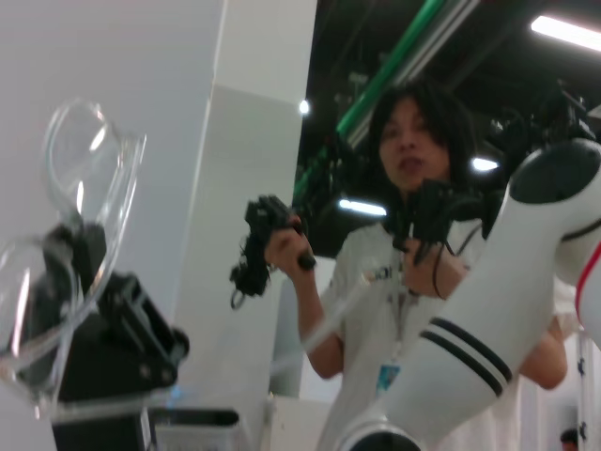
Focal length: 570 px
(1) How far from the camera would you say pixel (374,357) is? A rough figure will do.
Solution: 1.0 m
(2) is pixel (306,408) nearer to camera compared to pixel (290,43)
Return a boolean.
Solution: true
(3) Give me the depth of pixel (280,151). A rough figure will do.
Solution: 2.0 m
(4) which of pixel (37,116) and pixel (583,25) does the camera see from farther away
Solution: pixel (583,25)
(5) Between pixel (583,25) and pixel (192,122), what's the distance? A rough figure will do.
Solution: 3.9 m
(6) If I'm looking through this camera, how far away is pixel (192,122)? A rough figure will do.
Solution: 0.8 m
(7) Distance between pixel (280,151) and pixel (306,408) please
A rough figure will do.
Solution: 0.9 m
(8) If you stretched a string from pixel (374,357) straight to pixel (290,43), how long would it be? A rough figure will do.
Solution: 1.4 m
